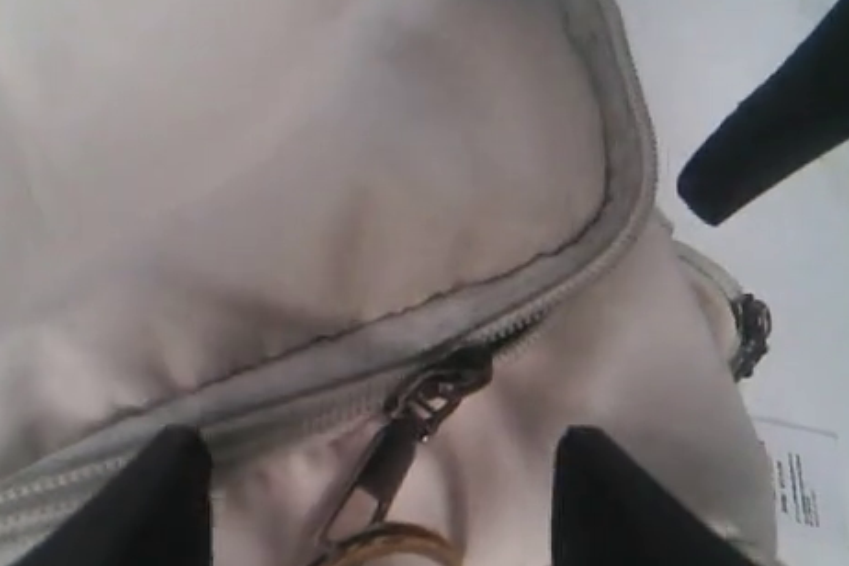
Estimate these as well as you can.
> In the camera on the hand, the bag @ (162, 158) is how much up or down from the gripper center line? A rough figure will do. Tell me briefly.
A correction of 5 mm up.
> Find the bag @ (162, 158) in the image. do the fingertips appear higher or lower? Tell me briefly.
In the image, the fingertips appear lower than the bag @ (162, 158).
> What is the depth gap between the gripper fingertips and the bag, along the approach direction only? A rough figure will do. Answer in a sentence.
That'd be 156 mm.
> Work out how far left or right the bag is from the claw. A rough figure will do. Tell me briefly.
62 mm to the left, approximately.
